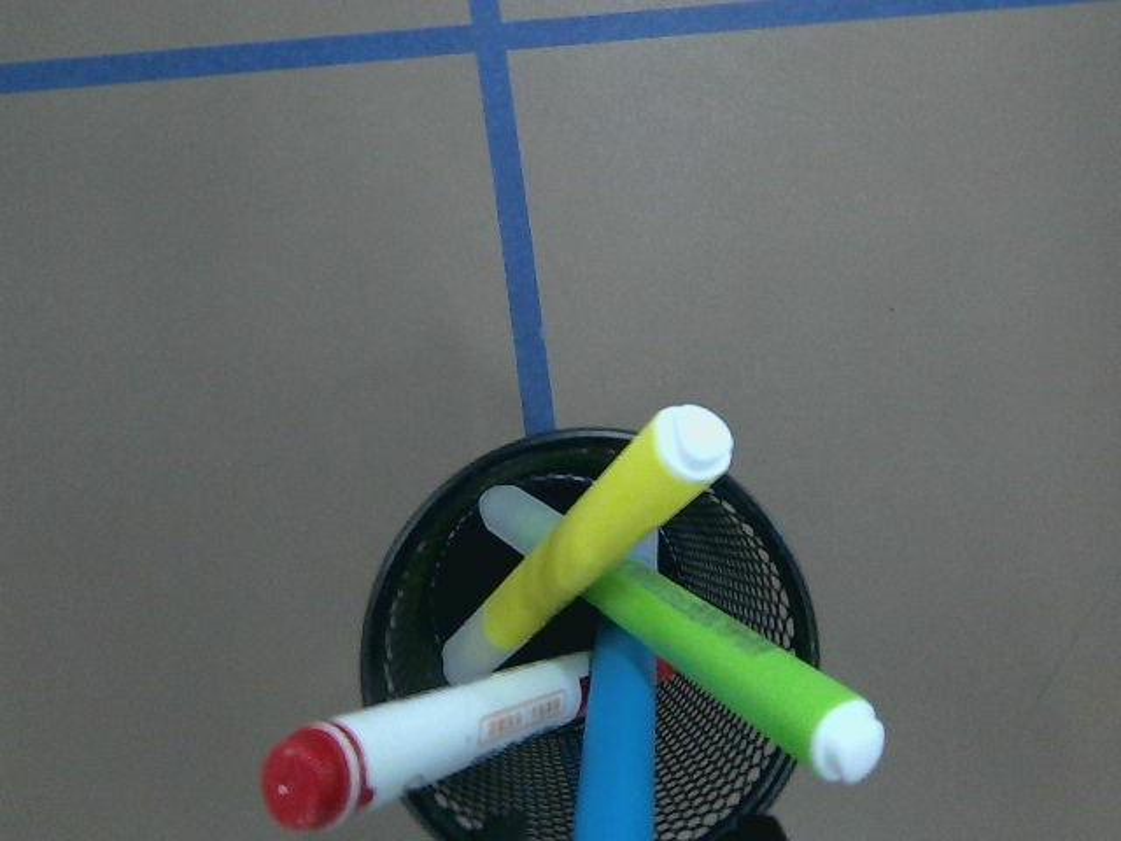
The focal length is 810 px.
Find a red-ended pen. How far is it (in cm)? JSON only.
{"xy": [352, 763], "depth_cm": 11.8}
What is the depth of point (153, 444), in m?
0.246
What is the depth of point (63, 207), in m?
0.251
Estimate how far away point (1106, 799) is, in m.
0.261
